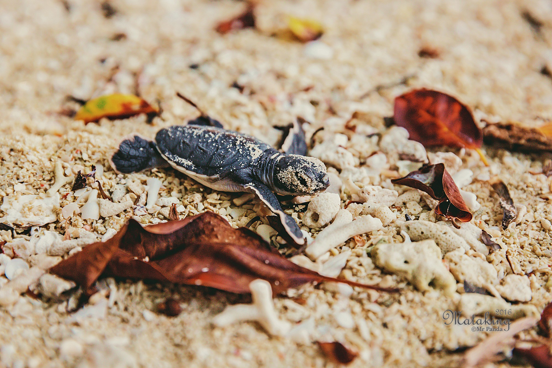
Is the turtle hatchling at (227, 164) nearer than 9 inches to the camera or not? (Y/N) Y
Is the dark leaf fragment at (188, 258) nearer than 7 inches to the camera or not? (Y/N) Y
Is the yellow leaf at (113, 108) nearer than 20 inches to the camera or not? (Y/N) Y
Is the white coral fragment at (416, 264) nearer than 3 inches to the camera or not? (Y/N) N
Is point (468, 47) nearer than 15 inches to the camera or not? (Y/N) Y
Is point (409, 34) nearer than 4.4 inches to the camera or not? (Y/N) N
